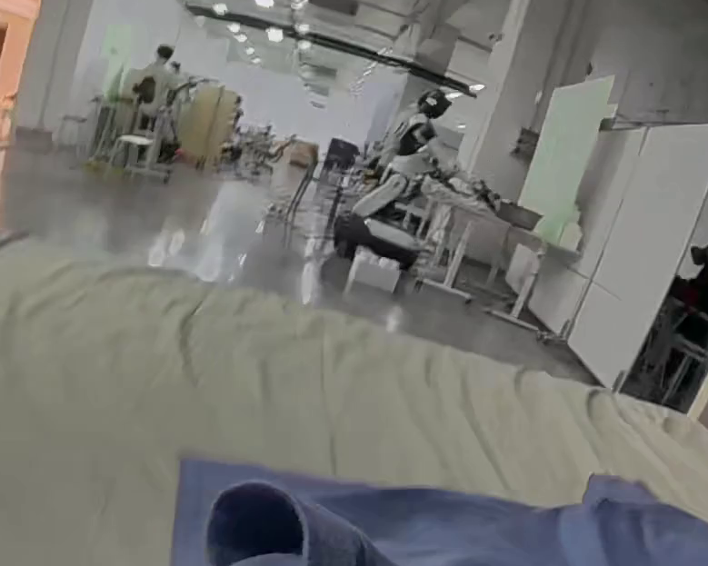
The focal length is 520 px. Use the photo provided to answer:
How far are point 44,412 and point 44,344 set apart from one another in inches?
5.65

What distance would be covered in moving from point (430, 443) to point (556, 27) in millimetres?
6445

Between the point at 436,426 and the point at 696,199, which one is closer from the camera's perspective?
the point at 436,426

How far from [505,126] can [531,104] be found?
447 millimetres

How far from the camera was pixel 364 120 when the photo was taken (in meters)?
6.957

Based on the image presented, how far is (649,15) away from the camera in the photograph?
19.583ft

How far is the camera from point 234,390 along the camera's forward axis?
57.0cm

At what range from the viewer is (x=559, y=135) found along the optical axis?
13.989 ft

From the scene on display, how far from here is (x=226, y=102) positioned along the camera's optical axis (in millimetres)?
6464

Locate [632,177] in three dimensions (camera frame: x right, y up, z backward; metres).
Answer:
(1.949, 0.805, -3.327)

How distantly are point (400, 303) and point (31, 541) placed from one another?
3.172 metres

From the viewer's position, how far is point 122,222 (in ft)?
11.002

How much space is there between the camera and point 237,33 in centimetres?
664.8

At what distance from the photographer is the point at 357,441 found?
54.9cm

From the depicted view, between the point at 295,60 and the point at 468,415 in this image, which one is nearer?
the point at 468,415

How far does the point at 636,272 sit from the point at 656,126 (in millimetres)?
1100

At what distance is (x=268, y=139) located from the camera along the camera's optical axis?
667.4 cm

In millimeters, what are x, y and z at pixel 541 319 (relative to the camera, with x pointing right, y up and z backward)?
(1558, -265, -4144)

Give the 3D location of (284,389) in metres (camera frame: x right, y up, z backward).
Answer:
(-0.083, -0.127, -0.611)

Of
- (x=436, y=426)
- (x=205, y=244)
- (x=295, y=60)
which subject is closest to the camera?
(x=436, y=426)

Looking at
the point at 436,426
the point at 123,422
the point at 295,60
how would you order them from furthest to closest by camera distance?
the point at 295,60 > the point at 436,426 > the point at 123,422

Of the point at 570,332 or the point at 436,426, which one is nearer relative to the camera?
the point at 436,426

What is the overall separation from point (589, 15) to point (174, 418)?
6947mm
